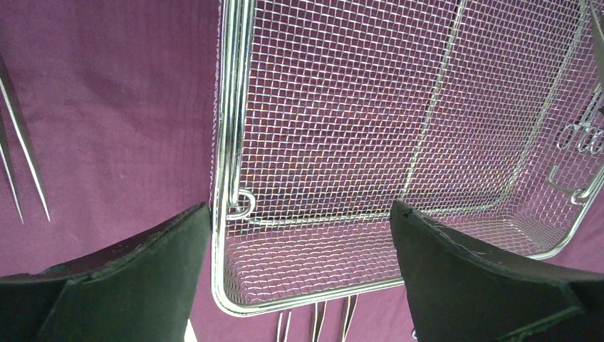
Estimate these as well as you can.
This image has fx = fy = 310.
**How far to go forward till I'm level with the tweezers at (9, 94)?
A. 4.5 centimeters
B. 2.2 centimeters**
A. 4.5 centimeters

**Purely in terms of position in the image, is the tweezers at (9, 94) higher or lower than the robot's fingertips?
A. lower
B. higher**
B. higher

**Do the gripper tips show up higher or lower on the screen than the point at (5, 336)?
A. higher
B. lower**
A. higher

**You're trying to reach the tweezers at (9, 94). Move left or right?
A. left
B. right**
A. left

